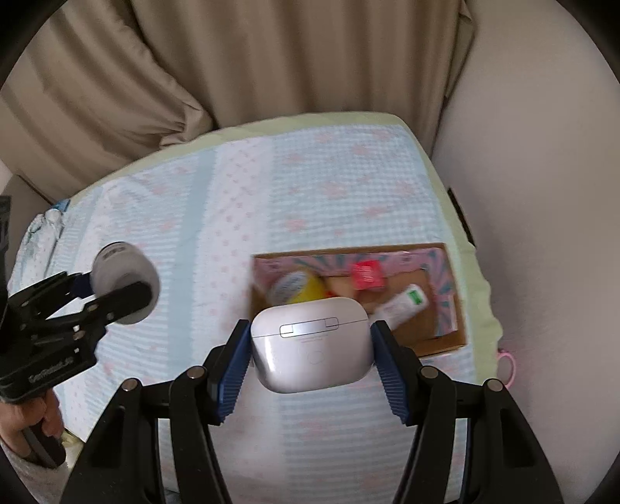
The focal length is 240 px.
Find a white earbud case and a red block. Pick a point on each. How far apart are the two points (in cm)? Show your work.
White earbud case: at (310, 345), depth: about 9.0 cm
Red block: at (365, 274), depth: about 33.7 cm
Gap in the image plane: about 8.2 cm
Depth gap = 33.7 - 9.0 = 24.7 cm
Total distance = sqrt(gap in the image plane^2 + depth gap^2) = sqrt(8.2^2 + 24.7^2) = 26.0 cm
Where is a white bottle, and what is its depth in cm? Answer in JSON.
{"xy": [402, 304], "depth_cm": 36.1}
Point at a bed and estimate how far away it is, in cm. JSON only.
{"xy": [340, 202], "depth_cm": 51.2}
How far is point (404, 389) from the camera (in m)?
0.065
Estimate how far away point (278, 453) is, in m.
0.320
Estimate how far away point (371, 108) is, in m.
0.745
